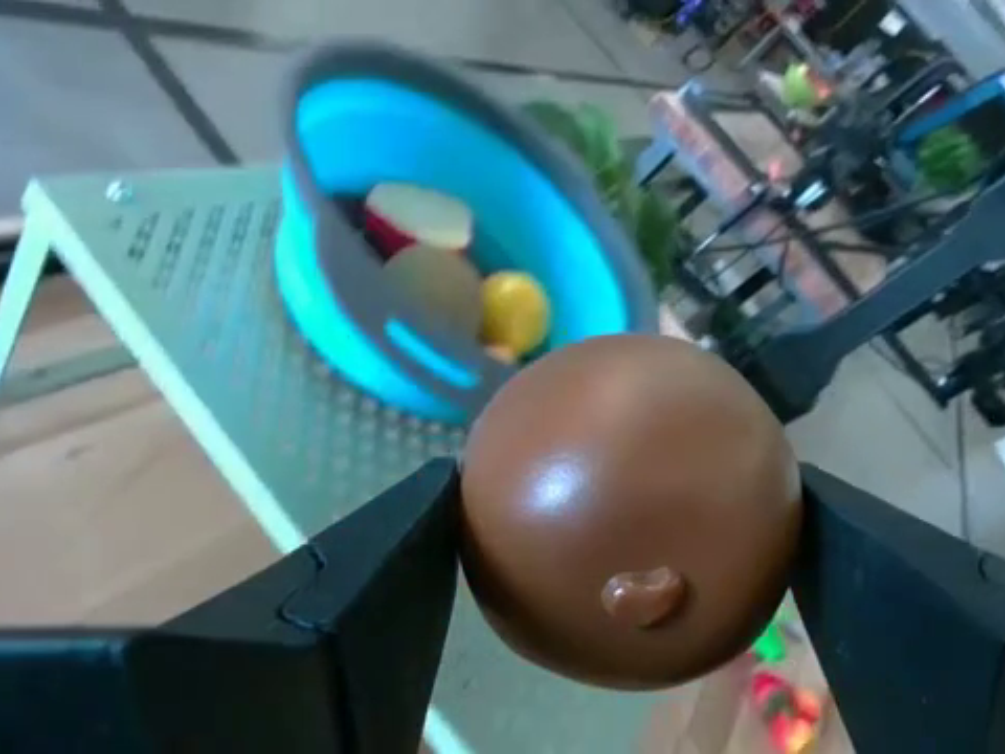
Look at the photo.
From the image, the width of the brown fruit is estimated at 1.8 inches.
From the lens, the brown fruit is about 3.2 inches away.
